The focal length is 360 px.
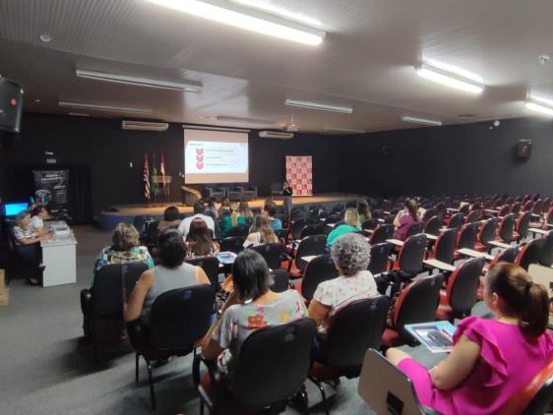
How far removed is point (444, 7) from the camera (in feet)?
11.1

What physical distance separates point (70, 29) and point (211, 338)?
4.18 meters

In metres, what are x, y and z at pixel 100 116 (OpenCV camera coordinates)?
(-5.77, -3.05, 12.27)

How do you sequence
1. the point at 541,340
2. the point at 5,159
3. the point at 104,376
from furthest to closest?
the point at 5,159
the point at 104,376
the point at 541,340

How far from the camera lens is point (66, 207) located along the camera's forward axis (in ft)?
39.7

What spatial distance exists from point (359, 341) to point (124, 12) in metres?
3.92

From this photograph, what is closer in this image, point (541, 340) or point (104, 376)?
point (541, 340)

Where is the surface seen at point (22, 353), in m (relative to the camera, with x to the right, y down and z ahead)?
(-2.27, 1.31, 3.51)

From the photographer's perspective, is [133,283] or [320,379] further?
[133,283]

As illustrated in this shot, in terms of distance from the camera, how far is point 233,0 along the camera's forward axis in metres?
3.45

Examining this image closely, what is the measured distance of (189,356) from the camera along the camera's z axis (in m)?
3.28

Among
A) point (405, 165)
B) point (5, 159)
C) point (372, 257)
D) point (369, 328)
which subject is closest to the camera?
point (369, 328)

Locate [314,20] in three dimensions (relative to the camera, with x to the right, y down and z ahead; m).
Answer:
(0.43, -2.09, 3.83)

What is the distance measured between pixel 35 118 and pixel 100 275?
36.2ft

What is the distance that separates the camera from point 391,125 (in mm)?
13907

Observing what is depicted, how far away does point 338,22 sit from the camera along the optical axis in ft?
12.6

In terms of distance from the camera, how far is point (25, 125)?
37.7 feet

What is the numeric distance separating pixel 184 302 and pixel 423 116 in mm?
10906

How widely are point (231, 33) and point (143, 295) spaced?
321 cm

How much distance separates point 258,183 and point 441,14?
12.9 metres

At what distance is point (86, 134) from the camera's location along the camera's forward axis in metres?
12.4

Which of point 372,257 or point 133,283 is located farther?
point 372,257

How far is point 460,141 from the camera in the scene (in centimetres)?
1319
